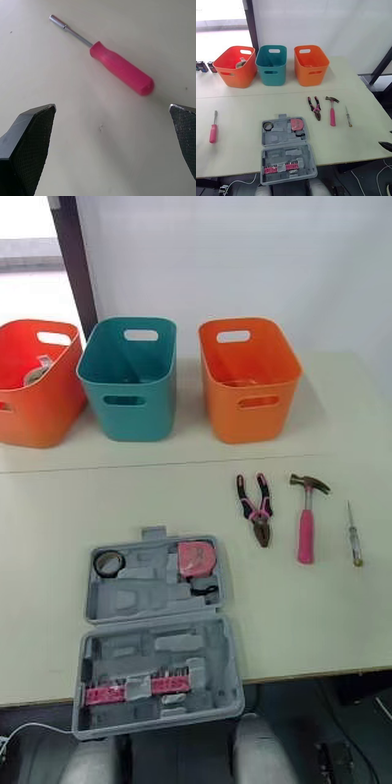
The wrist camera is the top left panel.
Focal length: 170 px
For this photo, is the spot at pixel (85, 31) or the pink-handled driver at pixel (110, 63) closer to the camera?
The pink-handled driver at pixel (110, 63)
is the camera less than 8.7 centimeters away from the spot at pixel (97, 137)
No
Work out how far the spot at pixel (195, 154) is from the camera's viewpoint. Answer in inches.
Roughly 3.0 inches
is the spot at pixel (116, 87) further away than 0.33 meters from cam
No
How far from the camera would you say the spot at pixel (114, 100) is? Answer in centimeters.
Roughly 18.0 centimeters
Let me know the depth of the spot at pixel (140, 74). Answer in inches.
Roughly 6.7 inches
